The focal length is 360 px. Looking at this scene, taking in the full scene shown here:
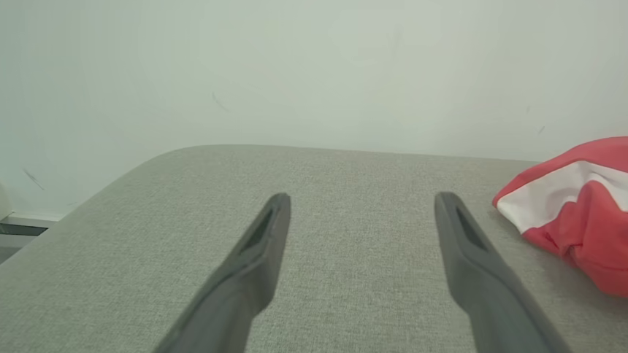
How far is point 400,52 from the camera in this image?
0.59 meters

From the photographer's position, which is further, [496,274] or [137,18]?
[137,18]

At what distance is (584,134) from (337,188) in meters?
0.50

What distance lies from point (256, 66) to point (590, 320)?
0.59m

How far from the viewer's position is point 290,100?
0.66m

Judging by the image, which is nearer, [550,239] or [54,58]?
[550,239]

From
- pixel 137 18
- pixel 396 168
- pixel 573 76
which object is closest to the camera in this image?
pixel 396 168

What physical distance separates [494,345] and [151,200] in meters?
0.40

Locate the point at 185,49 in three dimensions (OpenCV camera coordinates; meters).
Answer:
(-0.224, -0.222, 0.659)

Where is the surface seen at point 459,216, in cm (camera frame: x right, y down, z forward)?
(4.0, 1.1, 9.5)

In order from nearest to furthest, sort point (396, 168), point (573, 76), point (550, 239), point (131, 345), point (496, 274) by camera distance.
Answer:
point (496, 274)
point (131, 345)
point (550, 239)
point (396, 168)
point (573, 76)

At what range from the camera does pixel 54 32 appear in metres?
0.69

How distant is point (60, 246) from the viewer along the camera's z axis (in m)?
0.34

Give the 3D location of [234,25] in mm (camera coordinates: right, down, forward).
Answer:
(-133, -255, 626)

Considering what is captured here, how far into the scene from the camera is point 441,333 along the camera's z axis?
219mm

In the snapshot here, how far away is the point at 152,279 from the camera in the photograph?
286 millimetres

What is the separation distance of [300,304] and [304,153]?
268mm

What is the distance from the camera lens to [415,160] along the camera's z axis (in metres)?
0.45

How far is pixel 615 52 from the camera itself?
0.52 meters

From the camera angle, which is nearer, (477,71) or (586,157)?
(586,157)

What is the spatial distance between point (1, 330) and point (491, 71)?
0.67 m

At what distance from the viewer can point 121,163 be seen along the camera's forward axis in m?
0.78

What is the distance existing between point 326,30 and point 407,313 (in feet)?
1.63
